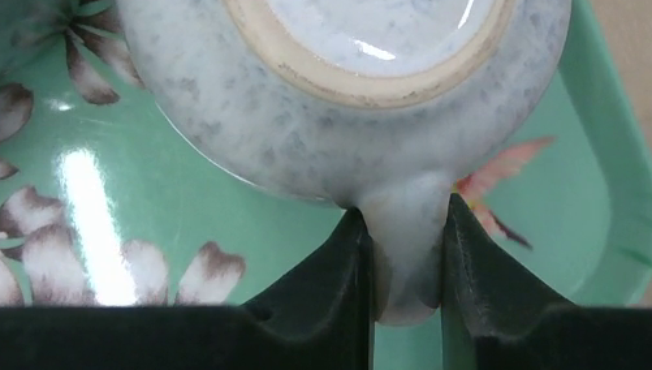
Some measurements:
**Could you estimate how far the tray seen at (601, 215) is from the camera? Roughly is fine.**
Approximately 8 in.

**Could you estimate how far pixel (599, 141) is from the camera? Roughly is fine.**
Approximately 7 in.

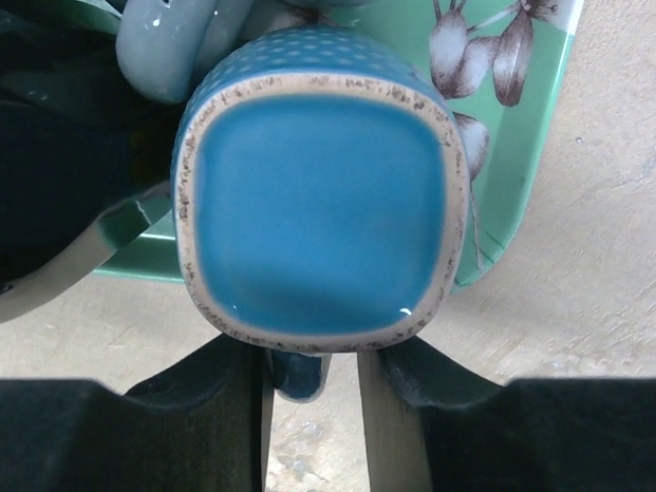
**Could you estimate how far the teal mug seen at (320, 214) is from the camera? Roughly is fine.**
Approximately 3 in.

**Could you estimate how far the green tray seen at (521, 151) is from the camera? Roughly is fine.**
Approximately 7 in.

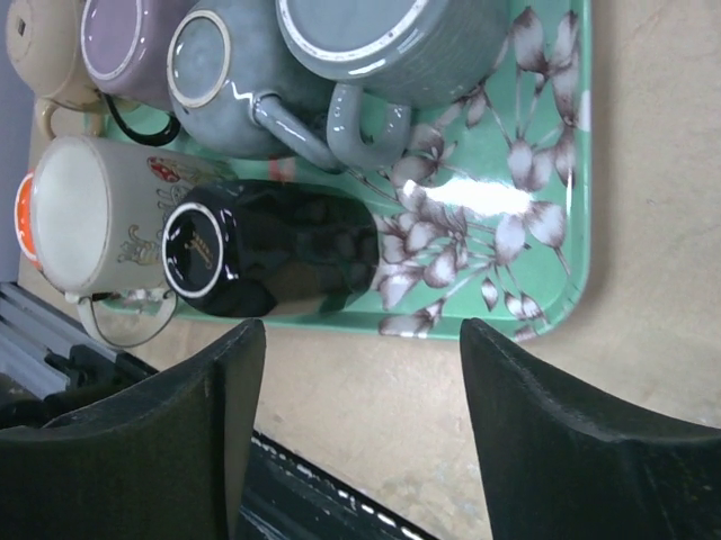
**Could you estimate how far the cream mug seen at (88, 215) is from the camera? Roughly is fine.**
Approximately 12 in.

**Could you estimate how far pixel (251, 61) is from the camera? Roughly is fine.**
Approximately 10 in.

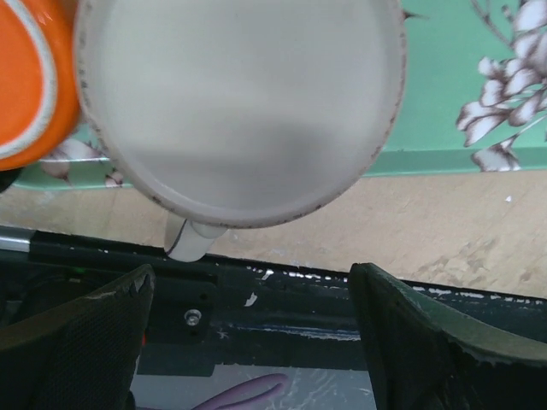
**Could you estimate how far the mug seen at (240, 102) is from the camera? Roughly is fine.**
Approximately 4 in.

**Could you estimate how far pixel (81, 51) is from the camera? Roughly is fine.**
Approximately 4 in.

